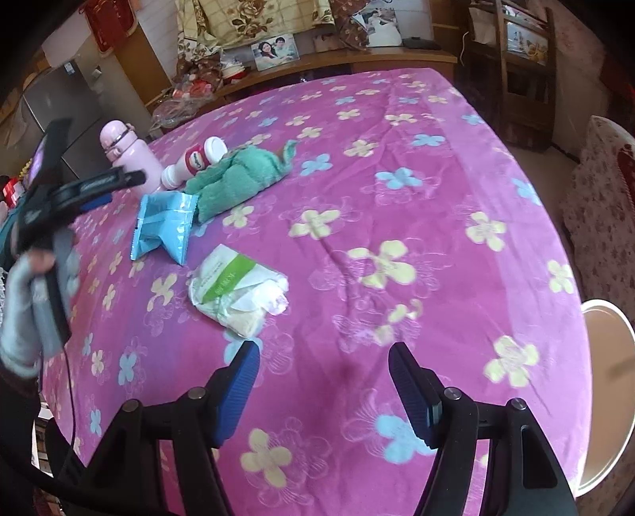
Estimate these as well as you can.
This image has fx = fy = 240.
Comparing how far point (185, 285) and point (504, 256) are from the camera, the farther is point (185, 285).
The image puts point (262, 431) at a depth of 134 mm.
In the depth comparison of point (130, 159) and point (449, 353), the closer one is point (449, 353).
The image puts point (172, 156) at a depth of 432 mm.
